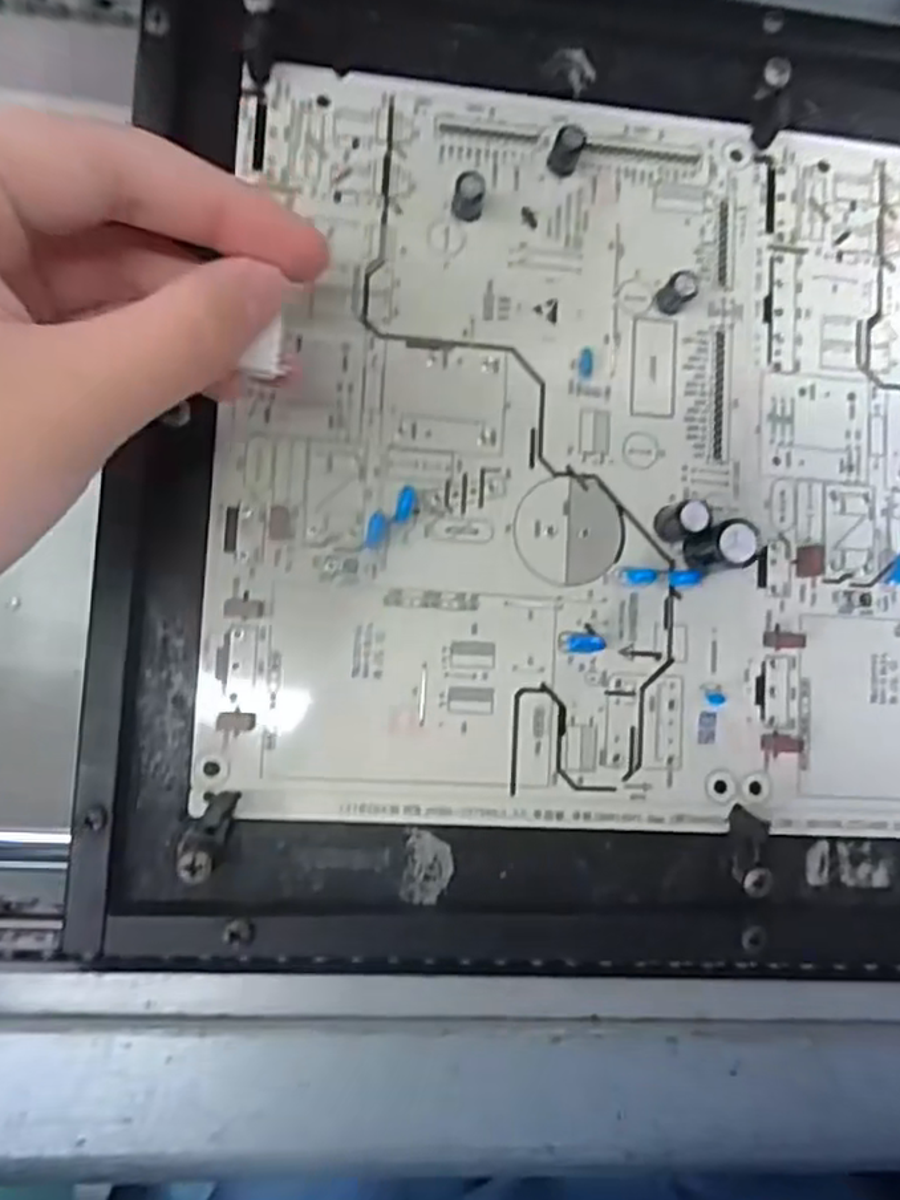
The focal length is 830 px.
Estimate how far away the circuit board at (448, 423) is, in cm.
21.6
